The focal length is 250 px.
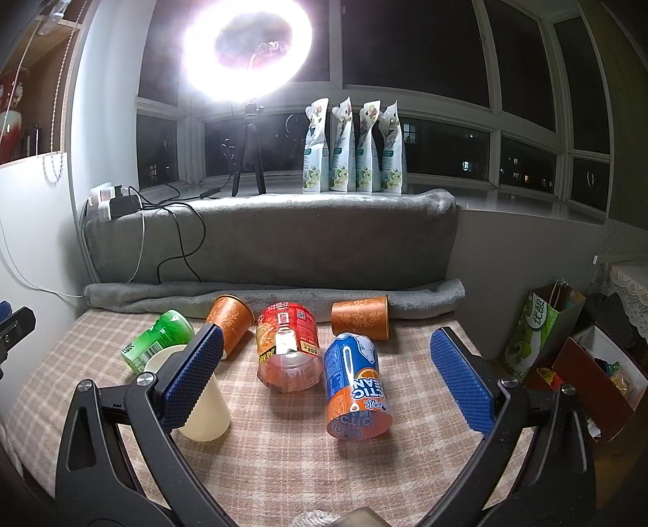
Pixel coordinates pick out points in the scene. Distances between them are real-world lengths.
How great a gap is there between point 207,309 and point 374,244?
1.001 ft

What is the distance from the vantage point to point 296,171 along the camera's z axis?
3.601ft

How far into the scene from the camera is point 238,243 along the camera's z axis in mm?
404

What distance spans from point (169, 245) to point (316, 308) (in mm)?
297

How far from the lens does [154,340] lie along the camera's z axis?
0.867 feet

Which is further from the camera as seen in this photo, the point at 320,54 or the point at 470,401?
the point at 320,54

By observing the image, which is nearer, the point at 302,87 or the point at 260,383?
the point at 260,383

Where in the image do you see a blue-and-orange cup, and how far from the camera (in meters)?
(355, 388), 0.208 meters

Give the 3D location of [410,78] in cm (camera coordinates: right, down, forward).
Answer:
(39.4, -83.2, 89.7)

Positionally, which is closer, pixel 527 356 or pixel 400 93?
pixel 527 356

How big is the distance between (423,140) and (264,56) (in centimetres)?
89.5

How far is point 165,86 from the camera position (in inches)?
28.10

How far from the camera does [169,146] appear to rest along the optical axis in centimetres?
88.6

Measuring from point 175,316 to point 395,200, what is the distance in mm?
387

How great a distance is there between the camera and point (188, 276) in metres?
0.42

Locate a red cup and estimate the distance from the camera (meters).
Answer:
(287, 349), 0.243 meters

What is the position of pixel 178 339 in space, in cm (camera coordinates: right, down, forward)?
(-20.5, 11.5, 29.2)

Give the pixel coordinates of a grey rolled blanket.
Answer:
(275, 296)

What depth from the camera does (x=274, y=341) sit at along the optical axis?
25.7 cm

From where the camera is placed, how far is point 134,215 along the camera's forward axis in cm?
38.3
